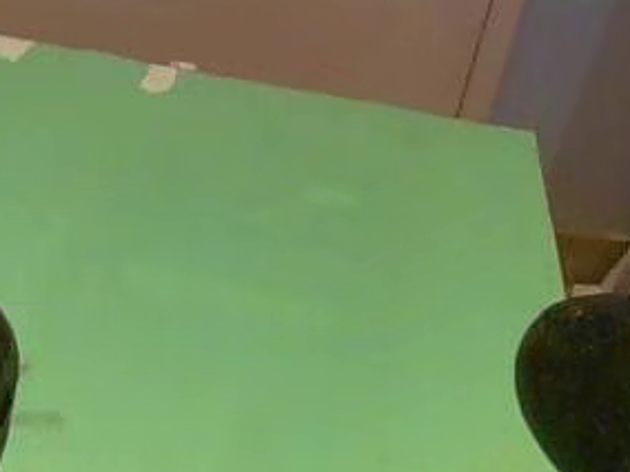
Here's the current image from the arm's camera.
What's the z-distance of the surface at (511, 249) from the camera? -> The surface at (511, 249) sits about 0.487 metres away.
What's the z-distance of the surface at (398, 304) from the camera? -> The surface at (398, 304) sits about 0.435 metres away.
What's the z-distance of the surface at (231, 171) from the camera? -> The surface at (231, 171) sits about 0.502 metres away.
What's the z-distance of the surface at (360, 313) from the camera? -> The surface at (360, 313) sits about 0.424 metres away.
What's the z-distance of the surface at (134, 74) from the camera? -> The surface at (134, 74) sits about 0.574 metres away.
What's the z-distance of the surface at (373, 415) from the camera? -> The surface at (373, 415) sits about 0.375 metres away.
